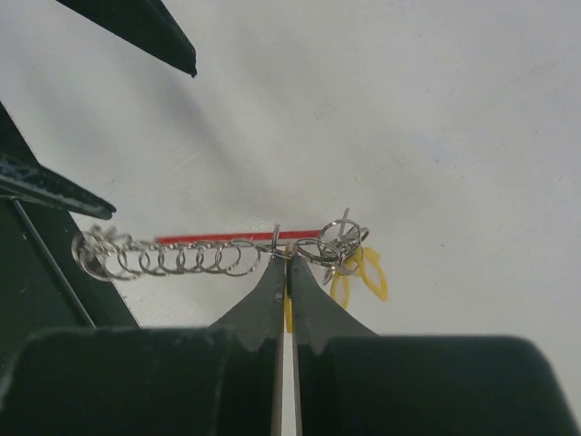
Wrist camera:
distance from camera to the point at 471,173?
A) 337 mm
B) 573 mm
A) 337 mm
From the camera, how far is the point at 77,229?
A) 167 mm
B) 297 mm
B) 297 mm
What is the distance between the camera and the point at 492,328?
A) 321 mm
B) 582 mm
A) 321 mm
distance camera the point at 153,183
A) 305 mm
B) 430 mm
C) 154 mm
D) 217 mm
A) 305 mm
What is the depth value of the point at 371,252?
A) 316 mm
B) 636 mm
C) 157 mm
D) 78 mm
A) 316 mm
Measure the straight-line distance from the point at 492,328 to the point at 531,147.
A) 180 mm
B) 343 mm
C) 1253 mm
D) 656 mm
A) 180 mm
